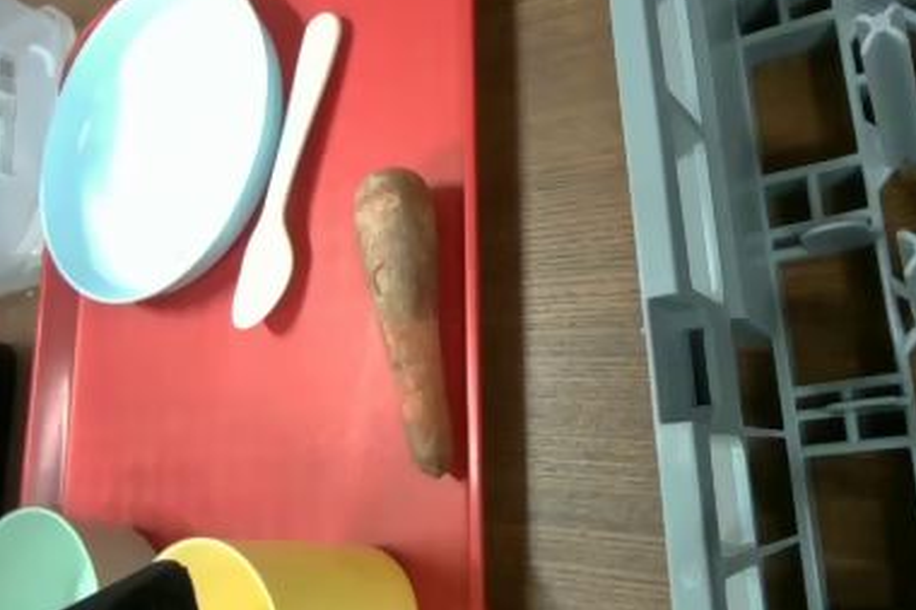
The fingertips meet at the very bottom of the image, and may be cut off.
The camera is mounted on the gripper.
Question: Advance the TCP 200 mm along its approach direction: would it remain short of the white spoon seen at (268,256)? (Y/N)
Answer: Y

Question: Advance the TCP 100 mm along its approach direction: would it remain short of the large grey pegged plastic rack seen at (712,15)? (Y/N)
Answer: Y

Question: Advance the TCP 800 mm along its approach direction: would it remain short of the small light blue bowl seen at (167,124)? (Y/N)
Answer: N

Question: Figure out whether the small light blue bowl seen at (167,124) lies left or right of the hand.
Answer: left

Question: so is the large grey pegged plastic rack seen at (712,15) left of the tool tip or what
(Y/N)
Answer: N

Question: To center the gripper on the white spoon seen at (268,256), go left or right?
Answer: left

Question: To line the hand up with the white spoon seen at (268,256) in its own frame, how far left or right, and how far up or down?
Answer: left: 144 mm and down: 56 mm

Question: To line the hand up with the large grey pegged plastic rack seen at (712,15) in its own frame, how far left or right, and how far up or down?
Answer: right: 45 mm and up: 55 mm

